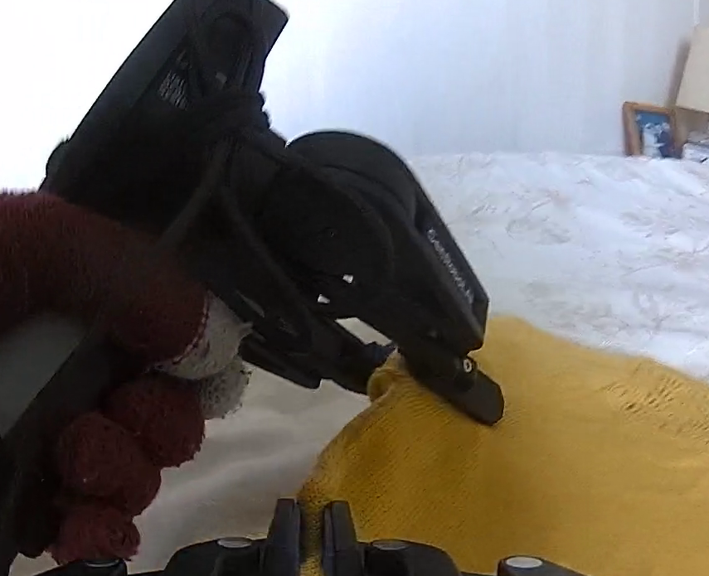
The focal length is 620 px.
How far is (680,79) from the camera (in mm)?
1485

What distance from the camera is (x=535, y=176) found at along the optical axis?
617 millimetres

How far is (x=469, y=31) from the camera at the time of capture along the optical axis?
4.414ft

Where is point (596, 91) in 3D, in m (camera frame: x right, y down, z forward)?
(0.621, -0.522, 1.462)

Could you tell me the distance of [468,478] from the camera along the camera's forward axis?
0.198 m

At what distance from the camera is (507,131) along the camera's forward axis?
1446 millimetres

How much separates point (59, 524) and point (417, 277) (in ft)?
0.358

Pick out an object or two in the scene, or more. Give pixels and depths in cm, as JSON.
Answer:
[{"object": "yellow knitted garment", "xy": [596, 467], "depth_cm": 20.5}]

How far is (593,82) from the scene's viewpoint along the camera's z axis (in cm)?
145.1

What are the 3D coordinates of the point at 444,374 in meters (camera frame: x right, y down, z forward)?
(0.027, 0.026, 0.186)

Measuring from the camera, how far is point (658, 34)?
1.437 m

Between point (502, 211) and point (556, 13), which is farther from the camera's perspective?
point (556, 13)

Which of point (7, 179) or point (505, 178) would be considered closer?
point (505, 178)

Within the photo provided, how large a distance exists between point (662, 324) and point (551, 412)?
0.169 m

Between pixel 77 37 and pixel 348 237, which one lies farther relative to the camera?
pixel 77 37

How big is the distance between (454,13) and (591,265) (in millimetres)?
1090

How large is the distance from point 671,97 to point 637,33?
0.204 meters

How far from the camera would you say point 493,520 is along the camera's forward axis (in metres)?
0.184
